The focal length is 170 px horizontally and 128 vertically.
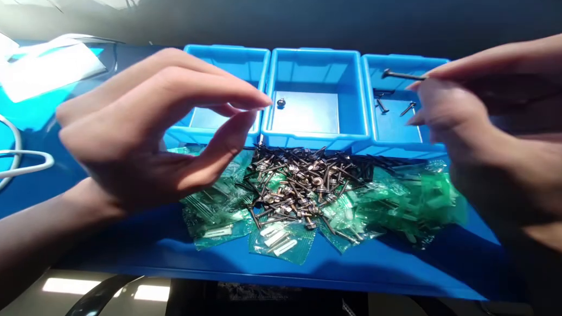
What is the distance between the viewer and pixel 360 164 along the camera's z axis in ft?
0.631

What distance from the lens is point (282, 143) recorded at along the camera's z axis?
0.197 m

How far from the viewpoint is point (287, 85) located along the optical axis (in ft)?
0.821

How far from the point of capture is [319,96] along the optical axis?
0.764 ft

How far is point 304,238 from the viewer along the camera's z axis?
0.536 ft

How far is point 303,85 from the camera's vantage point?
0.815 ft

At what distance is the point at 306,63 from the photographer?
0.707 ft

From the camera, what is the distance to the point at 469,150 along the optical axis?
0.301ft

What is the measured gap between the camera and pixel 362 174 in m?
0.181
